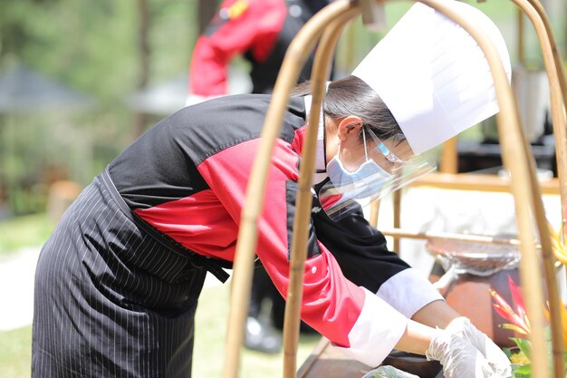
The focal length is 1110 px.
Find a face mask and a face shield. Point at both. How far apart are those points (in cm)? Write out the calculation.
Face mask: at (358, 178), depth ~ 217.9 cm
Face shield: at (370, 174), depth ~ 219.0 cm
Offset in the image plane ~ 2.7 cm
Depth offset = 219.0 - 217.9 = 1.1 cm
Total distance = sqrt(offset in the image plane**2 + depth offset**2) = sqrt(2.7**2 + 1.1**2) = 2.9 cm
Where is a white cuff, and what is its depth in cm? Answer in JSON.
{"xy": [375, 331], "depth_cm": 209.5}
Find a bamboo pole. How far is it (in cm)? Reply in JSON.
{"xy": [449, 237], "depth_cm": 268.9}
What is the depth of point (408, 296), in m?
2.413
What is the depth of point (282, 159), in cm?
207.2
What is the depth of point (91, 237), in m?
2.295
